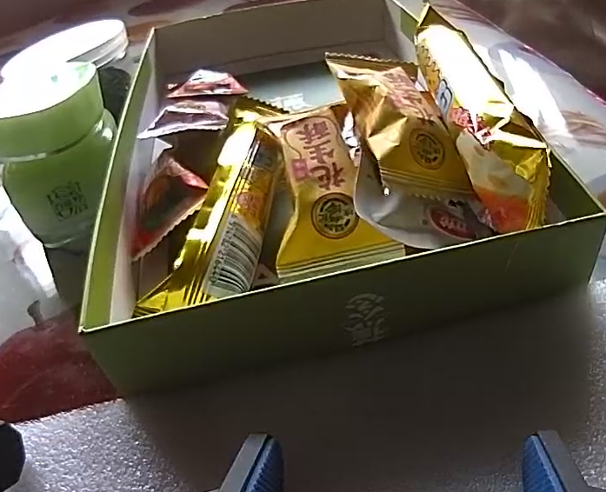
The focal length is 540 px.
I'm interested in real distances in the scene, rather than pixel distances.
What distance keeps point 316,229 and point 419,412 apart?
66mm

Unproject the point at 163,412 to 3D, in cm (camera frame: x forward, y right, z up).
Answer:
(14.2, -4.0, -4.5)

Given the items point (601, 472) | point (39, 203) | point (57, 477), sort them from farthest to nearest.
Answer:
point (39, 203)
point (57, 477)
point (601, 472)

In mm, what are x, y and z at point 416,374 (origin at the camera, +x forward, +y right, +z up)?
(139, 30, -35)

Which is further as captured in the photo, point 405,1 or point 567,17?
point 567,17

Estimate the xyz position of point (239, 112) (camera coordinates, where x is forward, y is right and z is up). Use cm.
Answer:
(23.2, -2.9, 5.9)

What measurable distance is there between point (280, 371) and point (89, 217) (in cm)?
11.6

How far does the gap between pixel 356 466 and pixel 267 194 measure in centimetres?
10.2

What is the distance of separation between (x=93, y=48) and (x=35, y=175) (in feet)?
0.26

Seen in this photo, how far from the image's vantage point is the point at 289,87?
291 millimetres

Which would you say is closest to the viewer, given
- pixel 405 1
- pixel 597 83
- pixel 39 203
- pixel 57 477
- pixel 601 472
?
pixel 601 472

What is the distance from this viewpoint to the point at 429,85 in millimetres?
192

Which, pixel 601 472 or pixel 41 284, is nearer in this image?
pixel 601 472

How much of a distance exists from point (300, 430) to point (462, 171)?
9.9 cm

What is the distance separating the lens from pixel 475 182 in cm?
15.4

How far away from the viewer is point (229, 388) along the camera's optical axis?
145 millimetres

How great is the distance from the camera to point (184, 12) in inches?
19.08

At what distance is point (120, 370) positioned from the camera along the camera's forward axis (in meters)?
0.14

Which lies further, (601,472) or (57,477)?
(57,477)

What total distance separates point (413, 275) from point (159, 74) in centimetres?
23.4

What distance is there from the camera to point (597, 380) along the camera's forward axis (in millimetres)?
125

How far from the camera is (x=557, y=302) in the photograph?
147 mm

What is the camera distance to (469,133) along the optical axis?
0.15 meters
